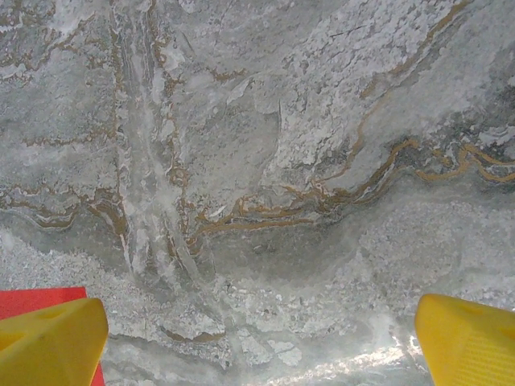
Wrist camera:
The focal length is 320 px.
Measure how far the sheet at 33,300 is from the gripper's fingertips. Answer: ~19.4 centimeters
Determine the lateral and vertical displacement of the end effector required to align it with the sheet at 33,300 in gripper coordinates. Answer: 15.2 centimeters left / 8.2 centimeters down
